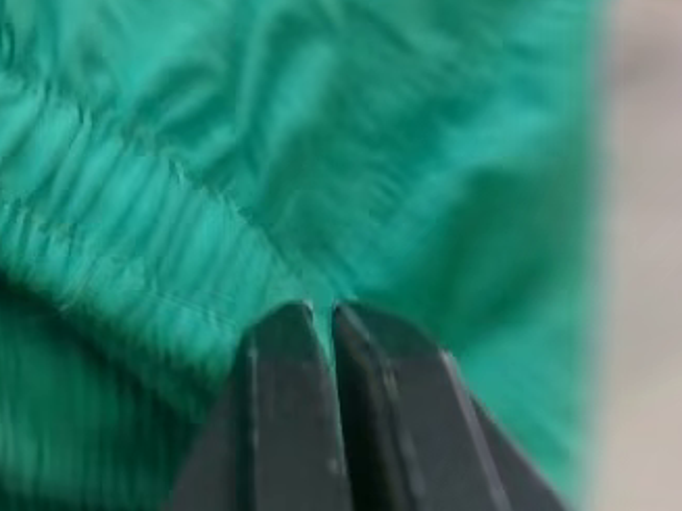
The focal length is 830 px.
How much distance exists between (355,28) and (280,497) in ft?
0.262

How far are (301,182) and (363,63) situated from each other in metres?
0.021

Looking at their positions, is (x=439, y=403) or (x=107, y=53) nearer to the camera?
(x=439, y=403)

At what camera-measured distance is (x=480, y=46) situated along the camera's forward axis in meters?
0.126

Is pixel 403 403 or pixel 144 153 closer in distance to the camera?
pixel 403 403

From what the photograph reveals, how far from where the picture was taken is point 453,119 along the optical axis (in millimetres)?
123

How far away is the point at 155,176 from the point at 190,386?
0.026 meters

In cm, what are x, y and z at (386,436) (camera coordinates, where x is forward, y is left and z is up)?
(6.8, -0.4, -1.5)

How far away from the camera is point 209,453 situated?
67mm

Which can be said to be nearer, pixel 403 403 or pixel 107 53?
pixel 403 403

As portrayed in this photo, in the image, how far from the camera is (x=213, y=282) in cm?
9.8

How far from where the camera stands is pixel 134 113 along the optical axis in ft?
0.329

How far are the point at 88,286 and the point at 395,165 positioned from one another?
5.1 centimetres

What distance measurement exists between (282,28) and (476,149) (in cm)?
3.2

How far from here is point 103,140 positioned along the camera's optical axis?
0.095 m

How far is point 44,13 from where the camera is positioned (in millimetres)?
98

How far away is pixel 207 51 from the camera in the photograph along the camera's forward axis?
0.109 m

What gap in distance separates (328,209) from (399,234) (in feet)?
0.035

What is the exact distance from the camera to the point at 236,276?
10.0 centimetres

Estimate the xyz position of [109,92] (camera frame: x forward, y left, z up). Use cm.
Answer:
(9.9, 2.9, 2.0)

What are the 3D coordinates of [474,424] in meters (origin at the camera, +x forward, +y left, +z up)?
(0.070, -0.011, -0.014)
